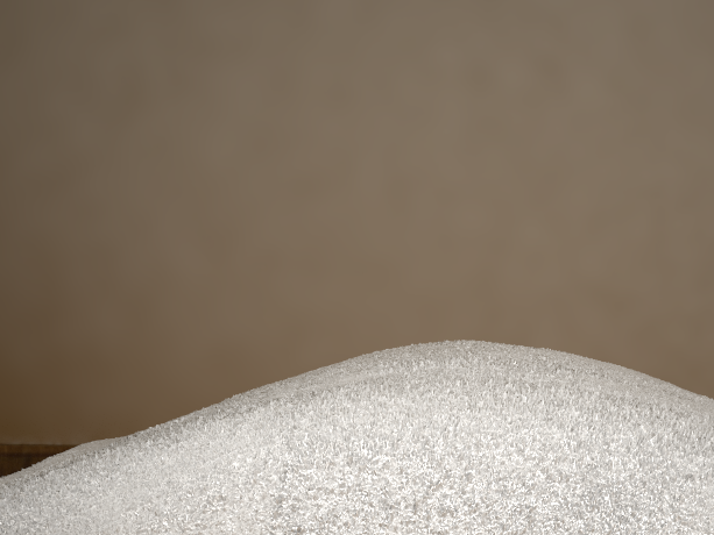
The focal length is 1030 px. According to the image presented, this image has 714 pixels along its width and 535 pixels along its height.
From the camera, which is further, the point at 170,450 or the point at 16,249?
the point at 16,249

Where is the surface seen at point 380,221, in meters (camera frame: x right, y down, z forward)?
(0.07, -0.14, 3.12)

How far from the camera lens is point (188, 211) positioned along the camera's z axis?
3.20 metres

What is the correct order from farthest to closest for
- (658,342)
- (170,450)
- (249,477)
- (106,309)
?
(106,309) → (658,342) → (170,450) → (249,477)

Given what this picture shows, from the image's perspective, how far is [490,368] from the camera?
554mm

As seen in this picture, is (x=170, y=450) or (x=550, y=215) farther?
(x=550, y=215)

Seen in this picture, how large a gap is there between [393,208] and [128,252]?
829 mm

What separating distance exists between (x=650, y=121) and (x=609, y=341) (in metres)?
0.67

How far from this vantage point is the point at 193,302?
319 cm

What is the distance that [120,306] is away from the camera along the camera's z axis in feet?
10.5

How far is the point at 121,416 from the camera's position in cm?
320

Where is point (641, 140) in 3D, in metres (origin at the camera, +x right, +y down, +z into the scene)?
(0.85, -0.38, 3.03)

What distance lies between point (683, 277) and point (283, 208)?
1.21 meters

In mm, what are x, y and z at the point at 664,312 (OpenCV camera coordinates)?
(901, 131, 3011)

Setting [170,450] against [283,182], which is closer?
[170,450]

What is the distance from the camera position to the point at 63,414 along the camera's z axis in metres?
3.23

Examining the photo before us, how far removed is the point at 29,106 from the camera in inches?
129

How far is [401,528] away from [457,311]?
8.97ft

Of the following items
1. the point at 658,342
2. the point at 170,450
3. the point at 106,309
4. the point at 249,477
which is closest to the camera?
the point at 249,477

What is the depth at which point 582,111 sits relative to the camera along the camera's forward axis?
306 cm

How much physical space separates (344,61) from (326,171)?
1.15 feet

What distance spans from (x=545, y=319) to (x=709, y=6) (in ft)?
3.51

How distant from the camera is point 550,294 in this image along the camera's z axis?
3053 millimetres
